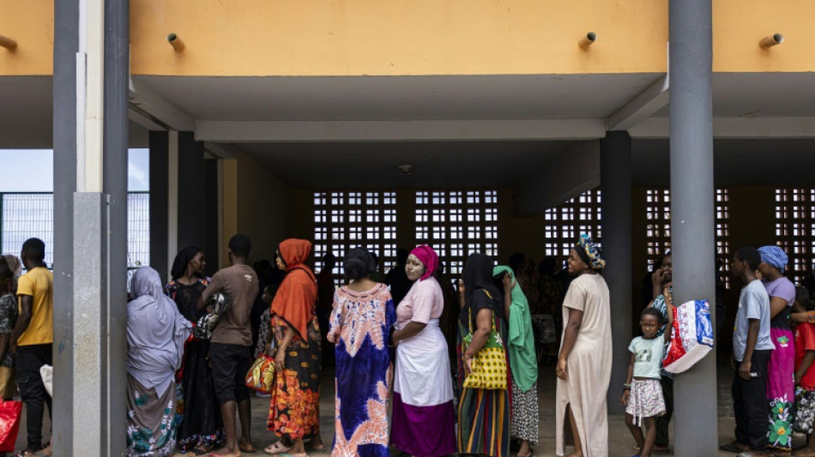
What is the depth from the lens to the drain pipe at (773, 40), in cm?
558.6
